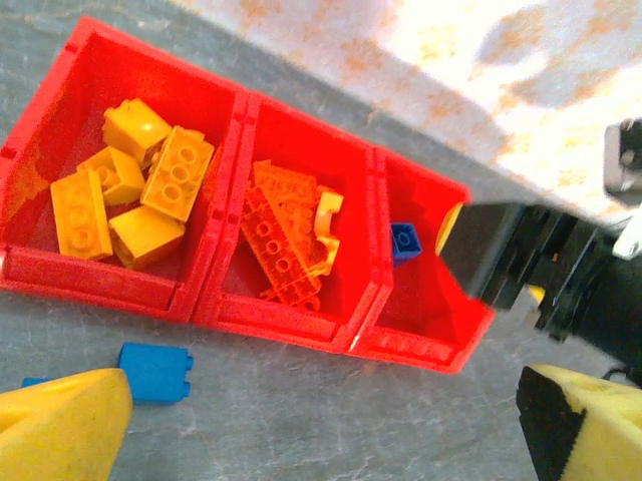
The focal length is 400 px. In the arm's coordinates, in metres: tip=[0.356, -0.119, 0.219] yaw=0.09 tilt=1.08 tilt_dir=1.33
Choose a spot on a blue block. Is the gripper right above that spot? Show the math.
Blue block: at (154, 372)
Spot straight below the gripper: (153, 441)
Error right in the picture ≈ -0.012 m
Error up in the picture ≈ 0.035 m
Picture right, in the arm's axes = (cos(yaw), sin(yaw)) = (cos(0.09), sin(0.09)) = (0.996, 0.090)
Picture up, in the arm's axes = (-sin(yaw), cos(yaw)) = (-0.090, 0.996)
Move = error right × picture right + error up × picture up = -0.012 × (0.996, 0.090) + 0.035 × (-0.090, 0.996) = (-0.015, 0.034) m
Target = tip + move = (0.356, -0.119) + (-0.015, 0.034) = (0.341, -0.085) m
Distance to move = √((-0.015)² + 0.034²) = 0.037 m
Lined up (within 0.02 m)? 0.037 ≥ 0.02, so no
